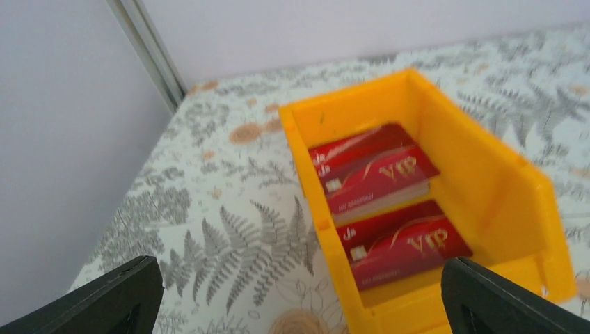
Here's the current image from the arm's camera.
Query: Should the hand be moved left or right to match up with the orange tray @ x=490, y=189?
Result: Right.
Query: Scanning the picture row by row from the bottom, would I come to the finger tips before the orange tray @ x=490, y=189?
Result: Yes.
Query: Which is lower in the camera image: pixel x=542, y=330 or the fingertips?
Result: Pixel x=542, y=330.
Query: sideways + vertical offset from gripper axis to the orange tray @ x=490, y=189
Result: Right by 118mm / down by 20mm.
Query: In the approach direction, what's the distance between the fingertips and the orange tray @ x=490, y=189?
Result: About 92mm.
